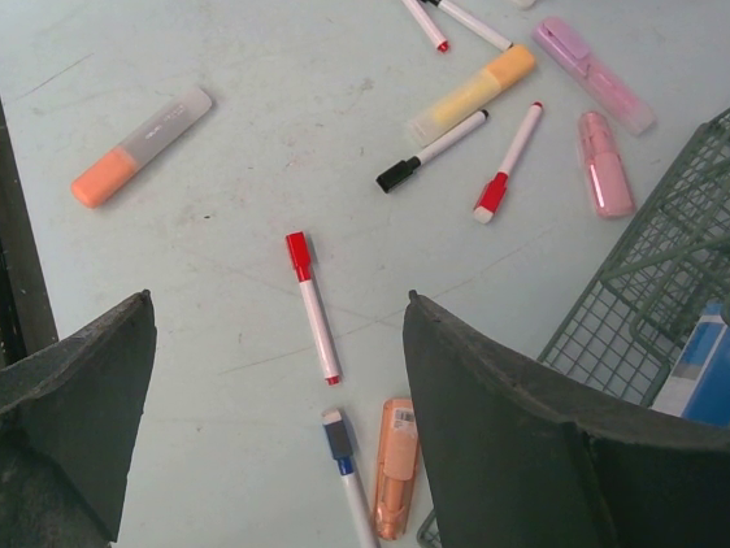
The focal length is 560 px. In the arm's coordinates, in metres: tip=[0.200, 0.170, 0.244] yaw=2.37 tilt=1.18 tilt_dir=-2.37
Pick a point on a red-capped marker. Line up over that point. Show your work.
Red-capped marker: pixel (296, 240)
Going straight down, the gripper lands at: (253, 364)
Gap right in the image ≈ 0.028 m
Gap up in the image ≈ 0.083 m
Image right, in the arm's axes = (cos(yaw), sin(yaw)) = (cos(2.37), sin(2.37)) = (-0.717, 0.697)
Image up, in the arm's axes = (-sin(yaw), cos(yaw)) = (-0.697, -0.717)
Move = gap right × image right + gap up × image up = 0.028 × (-0.717, 0.697) + 0.083 × (-0.697, -0.717) = (-0.078, -0.040) m
Target = tip + move = (0.200, 0.170) + (-0.078, -0.040) = (0.122, 0.130) m
Distance to move = √((-0.078)² + (-0.040)²) = 0.088 m
Lined up before moving (within 0.02 m)? 0.088 ≥ 0.02, so no
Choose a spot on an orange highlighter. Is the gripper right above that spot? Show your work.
Orange highlighter: pixel (399, 448)
Going straight down, the gripper lands at: (253, 364)
Gap right in the image ≈ 0.093 m
Gap up in the image ≈ -0.052 m
Image right, in the arm's axes = (cos(yaw), sin(yaw)) = (cos(2.37), sin(2.37)) = (-0.717, 0.697)
Image up, in the arm's axes = (-sin(yaw), cos(yaw)) = (-0.697, -0.717)
Move = gap right × image right + gap up × image up = 0.093 × (-0.717, 0.697) + (-0.052) × (-0.697, -0.717) = (-0.030, 0.102) m
Target = tip + move = (0.200, 0.170) + (-0.030, 0.102) = (0.170, 0.272) m
Distance to move = √((-0.030)² + 0.102²) = 0.106 m
Lined up (within 0.02 m)? 0.106 ≥ 0.02, so no
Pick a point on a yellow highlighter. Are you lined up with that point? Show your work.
Yellow highlighter: pixel (515, 62)
Going straight down, the gripper lands at: (253, 364)
Gap right in the image ≈ 0.196 m
Gap up in the image ≈ 0.229 m
Image right, in the arm's axes = (cos(yaw), sin(yaw)) = (cos(2.37), sin(2.37)) = (-0.717, 0.697)
Image up, in the arm's axes = (-sin(yaw), cos(yaw)) = (-0.697, -0.717)
Move = gap right × image right + gap up × image up = 0.196 × (-0.717, 0.697) + 0.229 × (-0.697, -0.717) = (-0.300, -0.028) m
Target = tip + move = (0.200, 0.170) + (-0.300, -0.028) = (-0.100, 0.142) m
Distance to move = √((-0.300)² + (-0.028)²) = 0.301 m
Lined up (within 0.02 m)? 0.301 ≥ 0.02, so no
